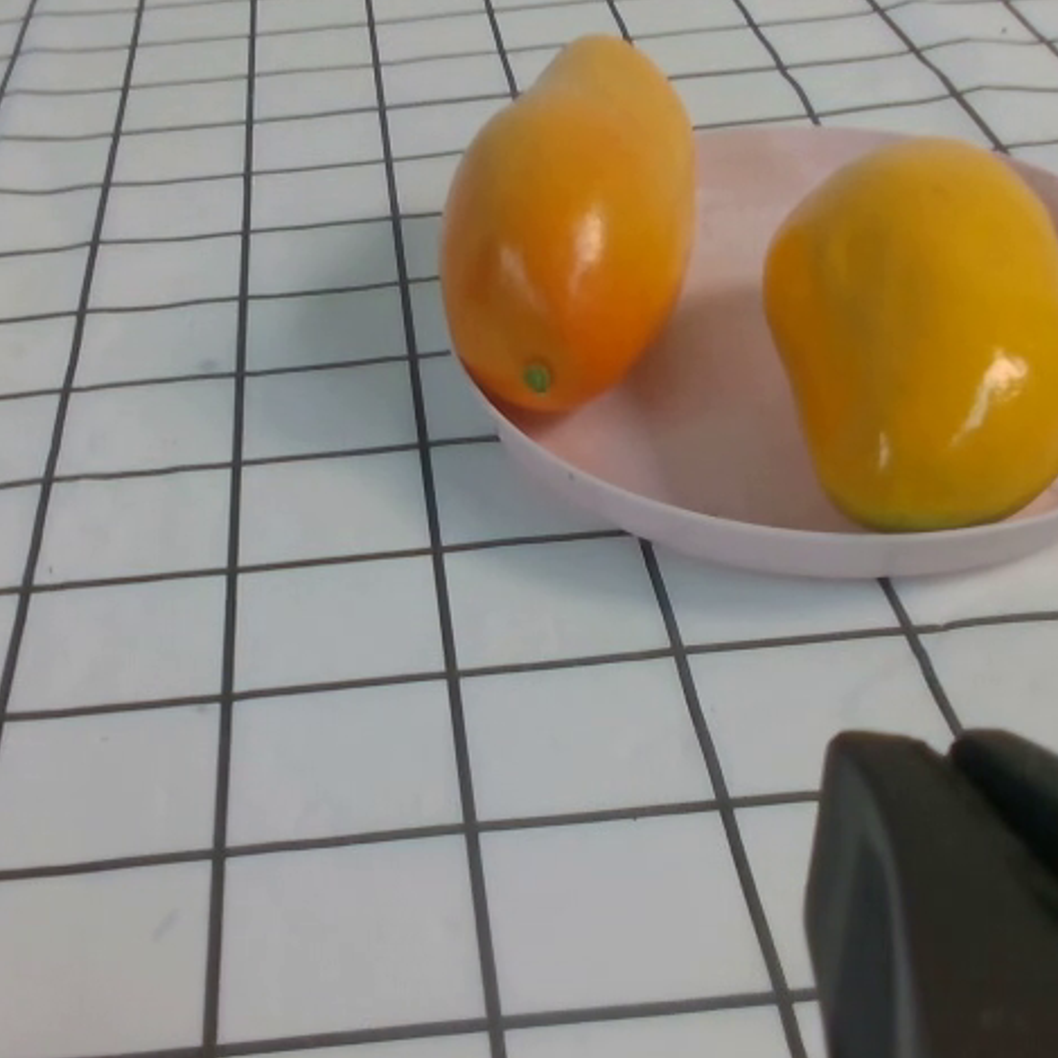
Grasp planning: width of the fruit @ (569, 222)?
Around 6.3 centimeters.
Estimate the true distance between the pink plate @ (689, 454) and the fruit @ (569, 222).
Around 6.6 centimeters.
